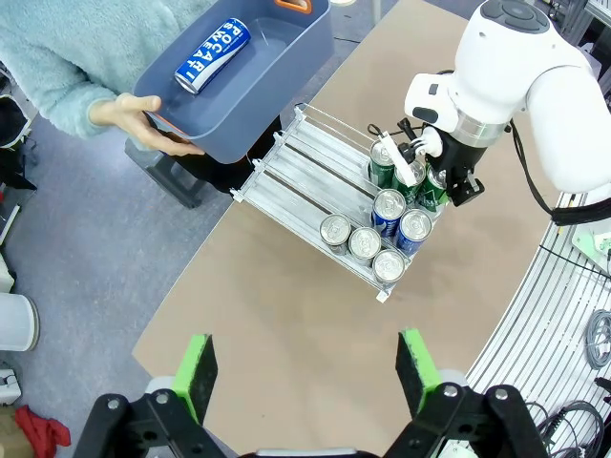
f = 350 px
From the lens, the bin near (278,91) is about 0.47 meters away.
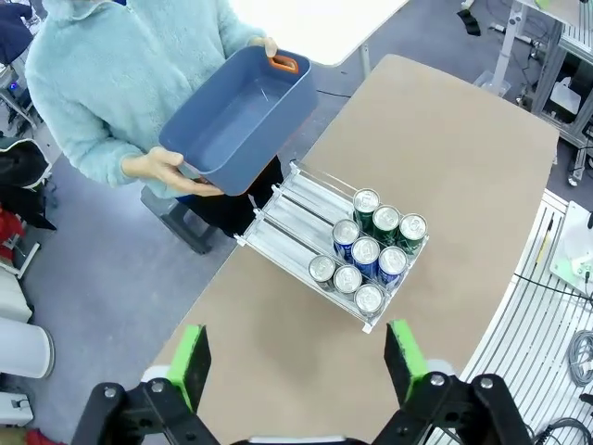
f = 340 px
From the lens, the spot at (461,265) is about 0.67 meters away.
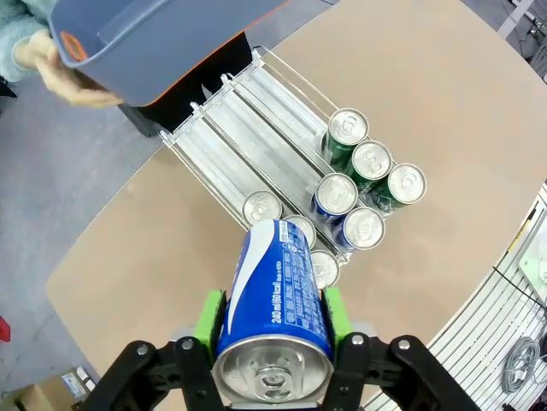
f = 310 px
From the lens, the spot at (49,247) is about 1.48 meters away.
